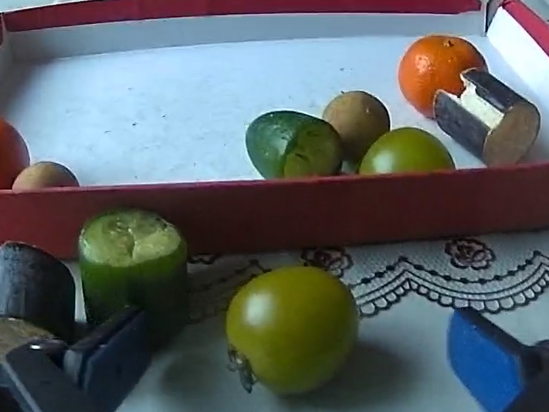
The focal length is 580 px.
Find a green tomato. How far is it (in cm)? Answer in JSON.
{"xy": [408, 152], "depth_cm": 20.0}
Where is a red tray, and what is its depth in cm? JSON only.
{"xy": [257, 218], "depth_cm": 18.7}
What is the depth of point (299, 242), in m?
0.20
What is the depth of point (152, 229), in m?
0.17
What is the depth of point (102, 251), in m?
0.16
